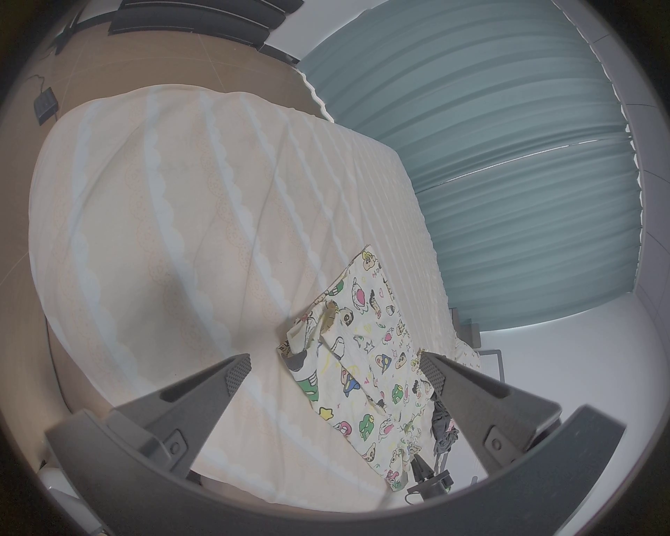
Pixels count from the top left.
**Has the point at column 446, row 202 got more than 51 cm of space between it and the camera? True or false?**
true

**Which is closer: the point at column 321, row 232, the point at column 177, row 360?**
the point at column 177, row 360

**Tell me how far into the scene the point at column 273, row 280 sits, measured from the camera. Use centimeters.**
19.3 cm

**How much distance separates the camera from the point at column 239, row 135, in centimeters?**
18.9 cm

